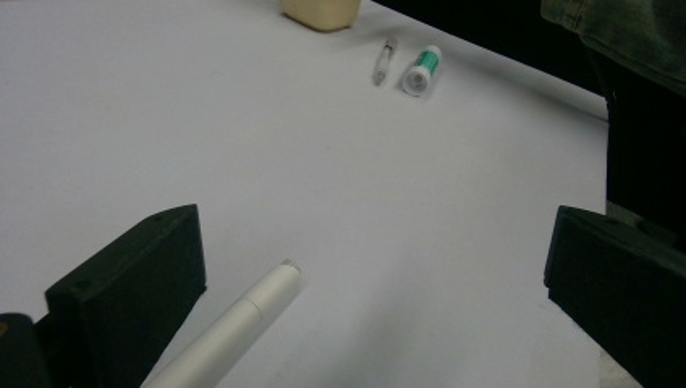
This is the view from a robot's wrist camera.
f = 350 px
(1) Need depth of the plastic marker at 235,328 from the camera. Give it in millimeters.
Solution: Roughly 141 millimeters.
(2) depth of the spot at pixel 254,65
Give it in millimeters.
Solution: Roughly 319 millimeters.
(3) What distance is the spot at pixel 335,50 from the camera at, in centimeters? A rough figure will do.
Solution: Roughly 39 centimeters.
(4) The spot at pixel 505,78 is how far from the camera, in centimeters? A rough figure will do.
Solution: Roughly 46 centimeters.
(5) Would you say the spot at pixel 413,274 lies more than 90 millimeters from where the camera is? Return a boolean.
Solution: True
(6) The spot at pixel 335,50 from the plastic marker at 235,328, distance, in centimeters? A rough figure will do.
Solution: Roughly 33 centimeters.
